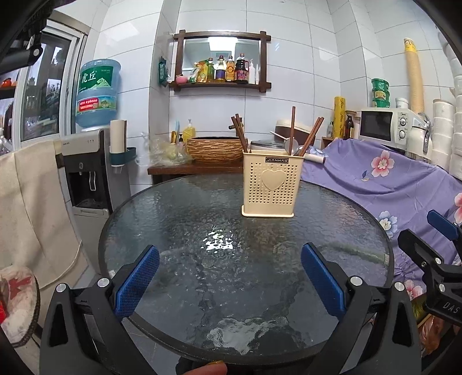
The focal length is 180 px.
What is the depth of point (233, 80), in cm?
109.9
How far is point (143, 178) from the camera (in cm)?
100.6
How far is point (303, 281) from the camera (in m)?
0.236
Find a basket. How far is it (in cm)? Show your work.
Pixel: (271, 173)
Opposite edges: (243, 183), (298, 184)
Size in pixels = √((298 - 243)² + (184 - 183)²) = 55 px
Real size ≈ 13.1 cm
Distance from the camera = focal length · real size / size in pixels = 180 · 13.1 / 55 = 42.9 cm
